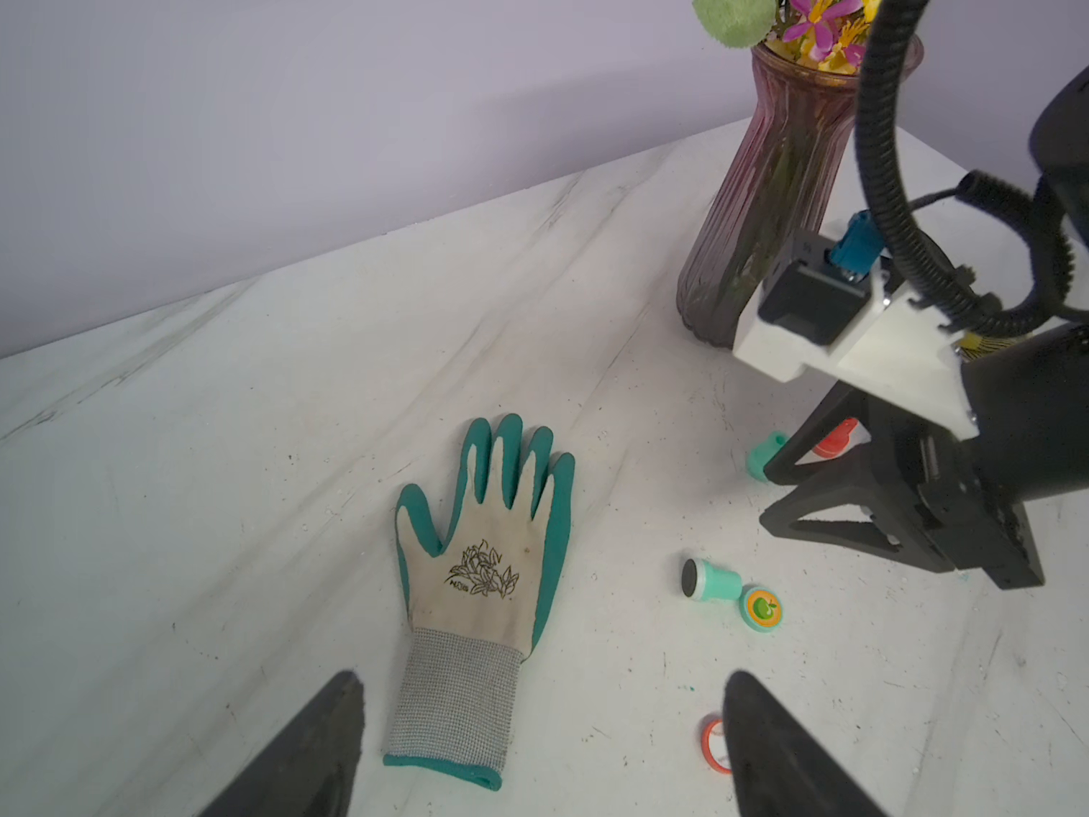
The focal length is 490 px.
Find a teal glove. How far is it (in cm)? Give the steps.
Location: (477, 582)
Opposite edges: (400, 577), (549, 612)
Size in the image = √((549 − 400)² + (612 − 577)²) = 153 px
Real size ≈ 10.2 cm
Depth = focal length × real size / size in the image = 490 × 10.2 / 153 = 32.7 cm
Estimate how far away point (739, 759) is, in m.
0.092
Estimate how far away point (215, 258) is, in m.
0.489
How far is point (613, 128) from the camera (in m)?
0.593
